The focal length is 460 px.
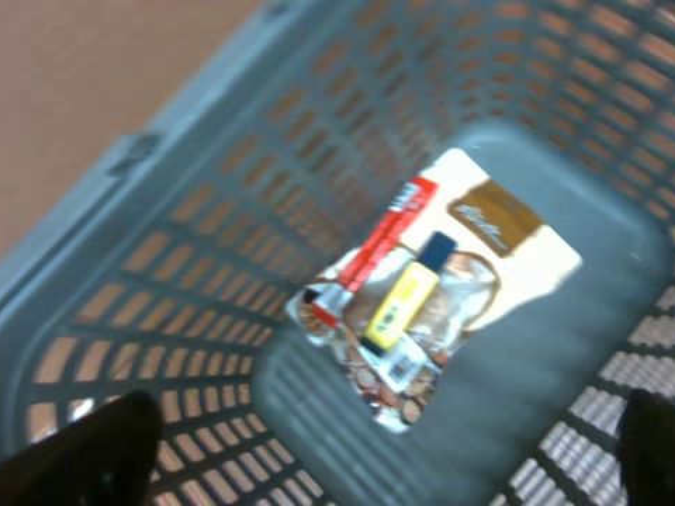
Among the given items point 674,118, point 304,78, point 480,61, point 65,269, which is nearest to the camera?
point 65,269

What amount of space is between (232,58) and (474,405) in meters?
0.322

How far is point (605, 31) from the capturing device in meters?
0.270

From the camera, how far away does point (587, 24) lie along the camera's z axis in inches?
10.89

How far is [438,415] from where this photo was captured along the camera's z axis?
38.8cm

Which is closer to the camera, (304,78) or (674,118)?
(304,78)

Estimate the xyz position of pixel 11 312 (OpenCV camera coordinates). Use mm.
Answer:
(-149, 28, 224)

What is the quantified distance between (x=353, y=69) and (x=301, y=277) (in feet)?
0.609

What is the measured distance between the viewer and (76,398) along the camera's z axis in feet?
0.886

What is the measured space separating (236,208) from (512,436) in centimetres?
28.7

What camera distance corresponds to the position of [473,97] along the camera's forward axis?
39.3 centimetres

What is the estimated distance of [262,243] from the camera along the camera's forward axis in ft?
1.081

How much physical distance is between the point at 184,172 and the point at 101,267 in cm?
6.4

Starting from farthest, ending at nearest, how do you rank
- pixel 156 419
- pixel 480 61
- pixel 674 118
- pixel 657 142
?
pixel 480 61, pixel 657 142, pixel 674 118, pixel 156 419

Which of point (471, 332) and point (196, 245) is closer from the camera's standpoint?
point (196, 245)

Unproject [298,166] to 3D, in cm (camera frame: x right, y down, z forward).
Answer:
(-2.5, -5.7, 30.3)

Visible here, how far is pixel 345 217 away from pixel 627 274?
0.251 meters

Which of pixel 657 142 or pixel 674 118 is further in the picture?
pixel 657 142

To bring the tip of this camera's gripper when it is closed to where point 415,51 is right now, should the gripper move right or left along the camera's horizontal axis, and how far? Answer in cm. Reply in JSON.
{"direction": "right", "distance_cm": 4.5}

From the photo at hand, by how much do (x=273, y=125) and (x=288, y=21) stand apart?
0.056m

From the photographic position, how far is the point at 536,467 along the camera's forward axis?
1.084ft

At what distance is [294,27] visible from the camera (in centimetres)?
23.1

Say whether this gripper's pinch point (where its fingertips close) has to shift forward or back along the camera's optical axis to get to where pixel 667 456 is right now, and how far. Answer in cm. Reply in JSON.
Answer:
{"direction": "back", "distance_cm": 2.8}

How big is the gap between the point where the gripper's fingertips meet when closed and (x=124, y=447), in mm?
47

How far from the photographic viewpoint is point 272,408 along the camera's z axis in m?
0.424

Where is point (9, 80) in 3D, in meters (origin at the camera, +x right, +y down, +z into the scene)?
(-0.178, -0.094, 0.265)

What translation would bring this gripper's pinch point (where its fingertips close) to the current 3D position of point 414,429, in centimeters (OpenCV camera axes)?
(5.8, 11.9, 29.6)
